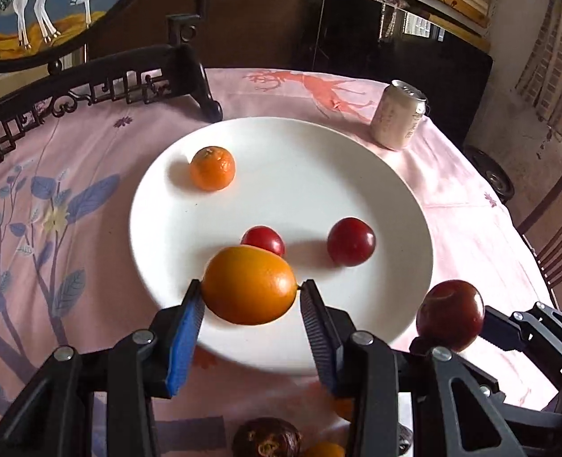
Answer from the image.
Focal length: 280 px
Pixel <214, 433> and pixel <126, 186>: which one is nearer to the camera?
pixel <214, 433>
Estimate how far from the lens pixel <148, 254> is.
17.1cm
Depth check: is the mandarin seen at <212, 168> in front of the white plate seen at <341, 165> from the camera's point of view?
yes
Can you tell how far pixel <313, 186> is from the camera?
27.2cm
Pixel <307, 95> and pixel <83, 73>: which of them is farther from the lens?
pixel <307, 95>
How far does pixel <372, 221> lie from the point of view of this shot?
25.8cm
